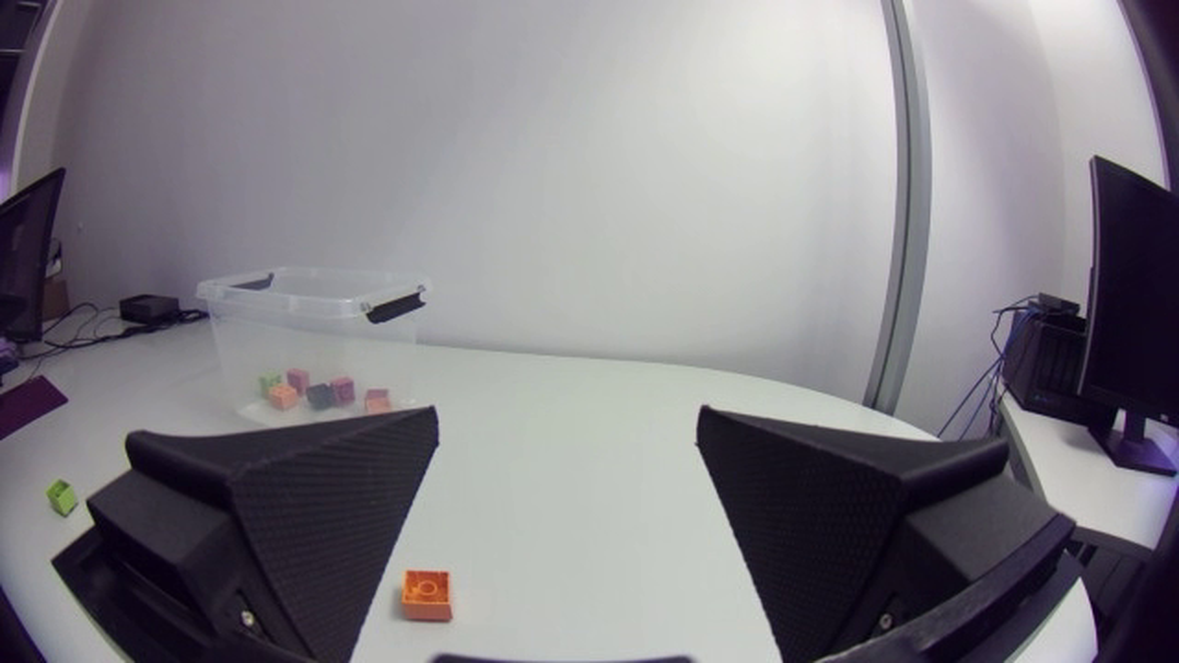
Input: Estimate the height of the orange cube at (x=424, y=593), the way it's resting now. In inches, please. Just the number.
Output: 0.8
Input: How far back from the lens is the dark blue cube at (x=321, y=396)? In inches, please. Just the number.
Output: 14.6
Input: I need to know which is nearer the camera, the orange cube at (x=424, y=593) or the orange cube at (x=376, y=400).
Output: orange cube at (x=424, y=593)
